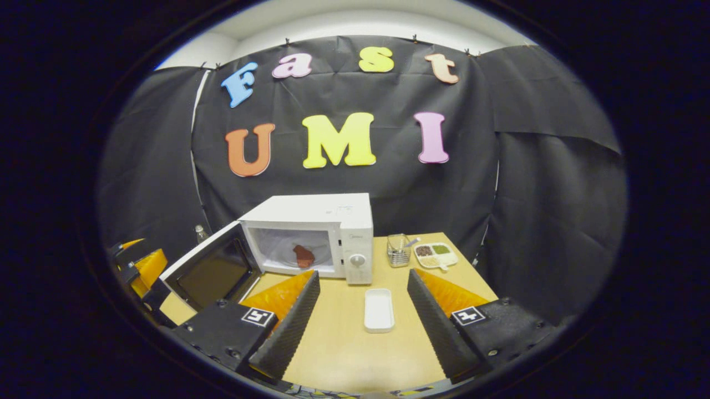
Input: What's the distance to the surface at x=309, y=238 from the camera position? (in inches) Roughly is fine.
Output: About 29in from the camera.
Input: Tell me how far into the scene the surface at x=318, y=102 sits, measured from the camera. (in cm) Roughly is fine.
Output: Looks like 76cm.
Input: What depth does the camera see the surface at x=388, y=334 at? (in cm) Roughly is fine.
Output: 33cm from the camera.
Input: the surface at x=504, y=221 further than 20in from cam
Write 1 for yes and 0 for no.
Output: 1
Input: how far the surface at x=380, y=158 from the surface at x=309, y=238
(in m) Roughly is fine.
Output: ~0.55m
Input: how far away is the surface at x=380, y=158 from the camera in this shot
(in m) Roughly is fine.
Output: Roughly 0.85m.
